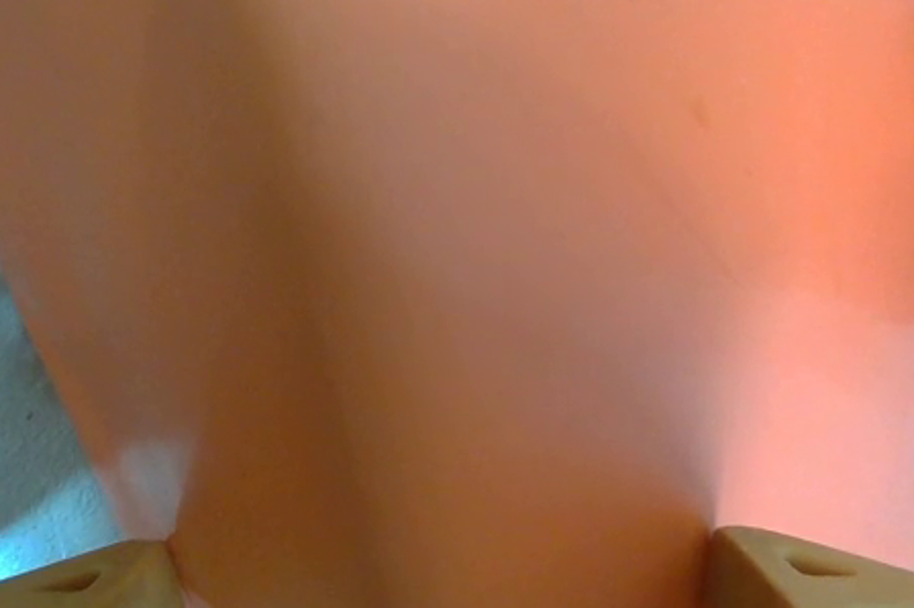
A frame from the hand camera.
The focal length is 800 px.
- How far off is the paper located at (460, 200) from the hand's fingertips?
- The fingertips are 4.9 centimeters from the paper located at (460, 200).
